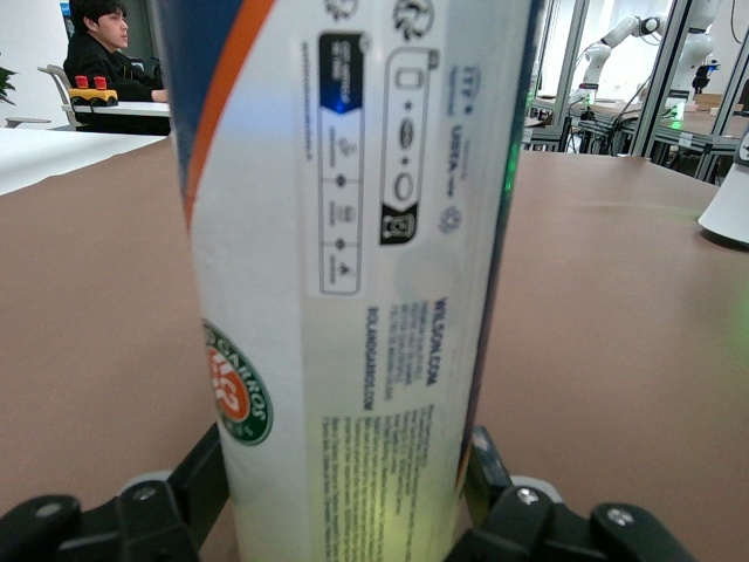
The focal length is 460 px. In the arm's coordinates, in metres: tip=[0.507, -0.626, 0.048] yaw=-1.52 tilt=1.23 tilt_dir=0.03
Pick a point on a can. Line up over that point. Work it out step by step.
Can: pixel (349, 129)
Going straight down, the gripper lands at: (348, 552)
Error right in the picture ≈ 0.002 m
Error up in the picture ≈ -0.055 m (measured in the arm's xy plane; from this camera angle, the point appears above the landing spot)
Picture right, in the arm's axes = (cos(yaw), sin(yaw)) = (cos(-1.52), sin(-1.52)) = (0.051, -0.999)
Picture up, in the arm's axes = (-sin(yaw), cos(yaw)) = (0.999, 0.051)
Move = error right · picture right + error up · picture up = 0.002 · (0.051, -0.999) + (-0.055) · (0.999, 0.051) = (-0.055, -0.005) m
Goal = tip + move = (0.507, -0.626) + (-0.055, -0.005) = (0.452, -0.631) m
Length of the move = √((-0.055)² + (-0.005)²) = 0.055 m
Already lined up (within 0.02 m)? 0.055 ≥ 0.02, so no
